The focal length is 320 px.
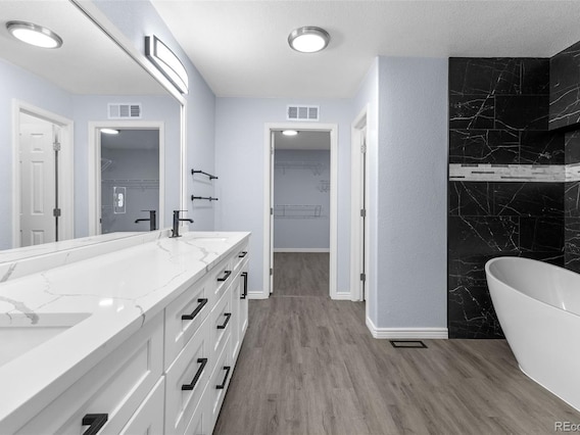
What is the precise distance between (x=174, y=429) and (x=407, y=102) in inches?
106

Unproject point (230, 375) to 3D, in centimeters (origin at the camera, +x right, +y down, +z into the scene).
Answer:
(-36, 95, 191)

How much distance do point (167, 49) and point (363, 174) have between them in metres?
2.31

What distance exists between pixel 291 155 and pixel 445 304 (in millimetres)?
5398

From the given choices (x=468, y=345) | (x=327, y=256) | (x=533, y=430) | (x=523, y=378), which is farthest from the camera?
(x=327, y=256)

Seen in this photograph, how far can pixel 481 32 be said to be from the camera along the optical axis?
229 centimetres

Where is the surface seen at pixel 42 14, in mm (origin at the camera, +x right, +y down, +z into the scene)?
(-892, -730, 1160)

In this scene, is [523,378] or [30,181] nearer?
[30,181]

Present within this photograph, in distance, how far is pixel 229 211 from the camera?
3.75 m

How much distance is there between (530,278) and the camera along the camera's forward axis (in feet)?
8.34

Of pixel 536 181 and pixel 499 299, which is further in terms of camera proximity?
pixel 536 181

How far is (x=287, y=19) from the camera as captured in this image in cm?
215

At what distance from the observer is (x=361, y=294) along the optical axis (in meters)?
3.69

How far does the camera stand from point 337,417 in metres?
1.68

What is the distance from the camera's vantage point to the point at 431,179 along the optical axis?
2684 mm

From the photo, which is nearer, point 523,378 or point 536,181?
point 523,378

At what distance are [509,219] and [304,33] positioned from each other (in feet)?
7.34

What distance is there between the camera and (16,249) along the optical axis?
1.11m

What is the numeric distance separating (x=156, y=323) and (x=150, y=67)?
5.53 feet

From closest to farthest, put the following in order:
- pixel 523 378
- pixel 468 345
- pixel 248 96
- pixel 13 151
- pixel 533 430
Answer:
pixel 13 151, pixel 533 430, pixel 523 378, pixel 468 345, pixel 248 96

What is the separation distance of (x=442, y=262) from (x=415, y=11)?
1899 millimetres

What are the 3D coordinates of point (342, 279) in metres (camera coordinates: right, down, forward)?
(0.62, 0.73, 3.74)

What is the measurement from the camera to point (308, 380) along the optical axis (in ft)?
6.62
